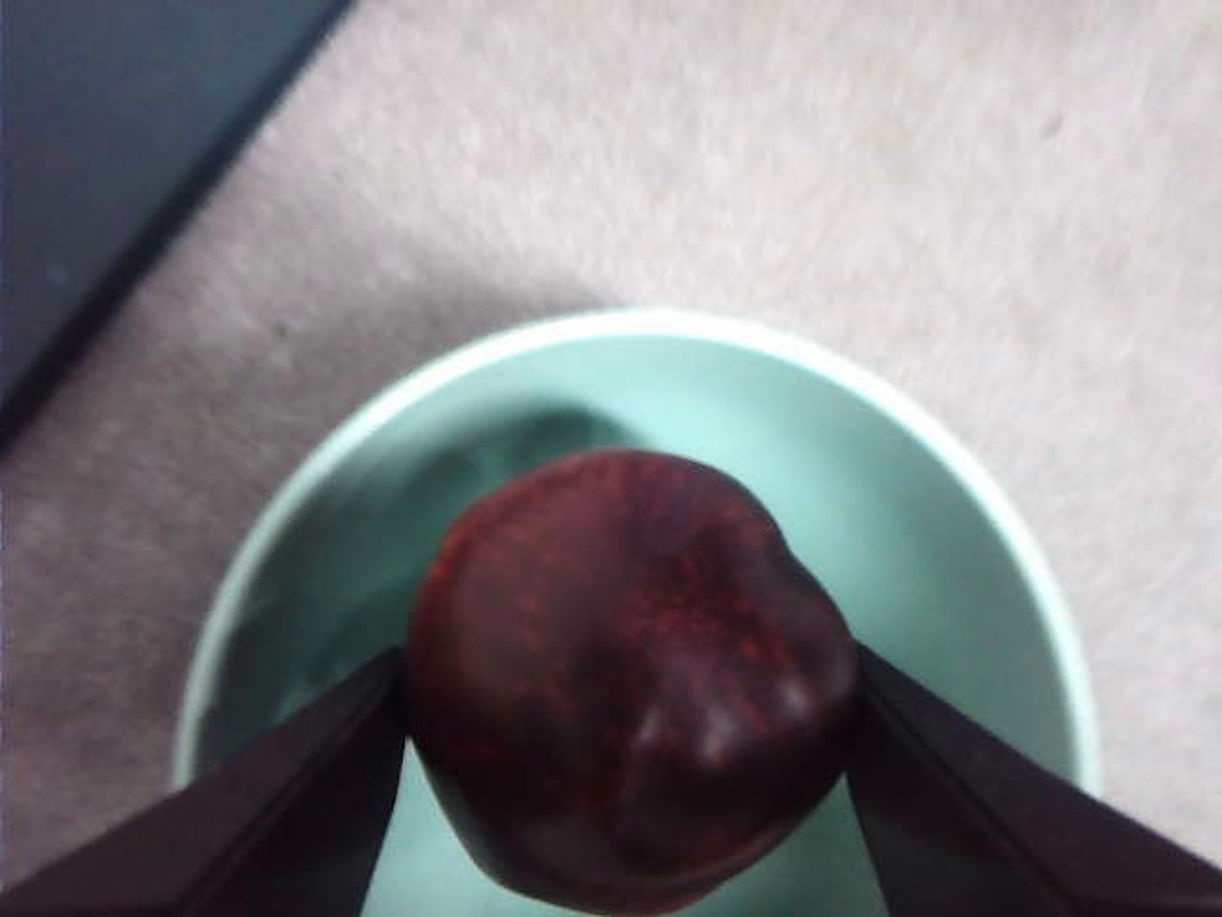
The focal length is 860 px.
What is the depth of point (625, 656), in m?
0.10
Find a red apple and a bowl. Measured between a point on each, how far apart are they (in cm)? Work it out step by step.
Red apple: at (634, 669), depth: about 9.6 cm
Bowl: at (930, 564), depth: about 13.7 cm
Gap across the image: about 4.8 cm
Depth gap = 13.7 - 9.6 = 4.1 cm
Distance = sqrt(gap across the image^2 + depth gap^2) = sqrt(4.8^2 + 4.1^2) = 6.3 cm
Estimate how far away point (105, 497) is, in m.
0.16
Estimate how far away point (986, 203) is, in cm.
20.1
